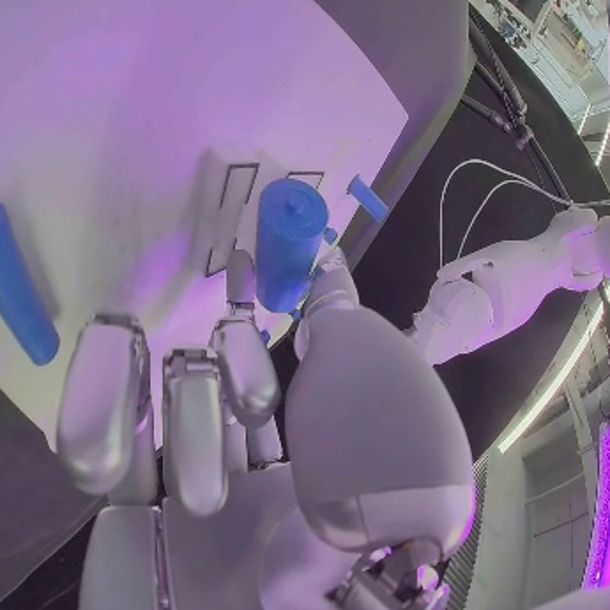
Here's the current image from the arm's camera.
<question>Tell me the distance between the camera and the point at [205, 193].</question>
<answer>~9.9 cm</answer>
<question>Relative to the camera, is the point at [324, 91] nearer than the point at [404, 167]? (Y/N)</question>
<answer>Y</answer>
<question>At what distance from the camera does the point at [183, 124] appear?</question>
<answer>~7.1 cm</answer>
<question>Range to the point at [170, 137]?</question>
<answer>~7.0 cm</answer>
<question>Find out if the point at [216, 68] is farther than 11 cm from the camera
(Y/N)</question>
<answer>N</answer>
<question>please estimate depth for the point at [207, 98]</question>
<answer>~7.3 cm</answer>
